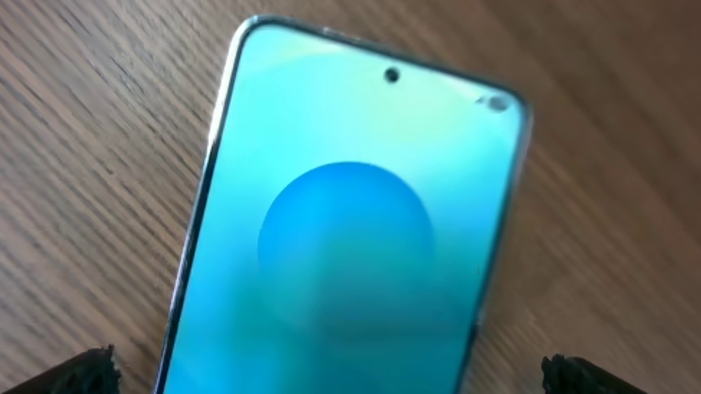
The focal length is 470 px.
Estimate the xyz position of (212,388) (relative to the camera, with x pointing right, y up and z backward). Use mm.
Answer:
(-32, -45, -107)

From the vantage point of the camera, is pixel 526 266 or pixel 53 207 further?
pixel 526 266

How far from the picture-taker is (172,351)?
107mm

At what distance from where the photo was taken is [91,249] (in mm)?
106

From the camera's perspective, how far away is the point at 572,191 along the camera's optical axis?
128mm

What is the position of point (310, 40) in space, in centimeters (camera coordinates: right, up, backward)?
(-0.9, 3.6, -10.8)

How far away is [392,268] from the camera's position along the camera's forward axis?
0.112 m

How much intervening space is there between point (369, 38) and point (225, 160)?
4.6 centimetres

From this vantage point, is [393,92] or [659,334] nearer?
[393,92]

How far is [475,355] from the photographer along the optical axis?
0.125m

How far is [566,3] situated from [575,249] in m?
0.066

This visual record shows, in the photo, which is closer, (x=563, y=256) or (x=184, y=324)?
(x=184, y=324)

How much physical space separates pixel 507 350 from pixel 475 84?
7.1 centimetres

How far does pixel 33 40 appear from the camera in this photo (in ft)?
0.335

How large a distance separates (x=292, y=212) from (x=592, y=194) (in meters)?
0.083

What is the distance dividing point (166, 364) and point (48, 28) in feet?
0.265

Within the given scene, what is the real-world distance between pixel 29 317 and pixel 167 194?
4.2cm

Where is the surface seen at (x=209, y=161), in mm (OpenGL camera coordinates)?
(-32, 8, -106)

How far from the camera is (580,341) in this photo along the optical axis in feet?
0.426

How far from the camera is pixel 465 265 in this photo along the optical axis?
115mm

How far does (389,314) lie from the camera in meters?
0.112
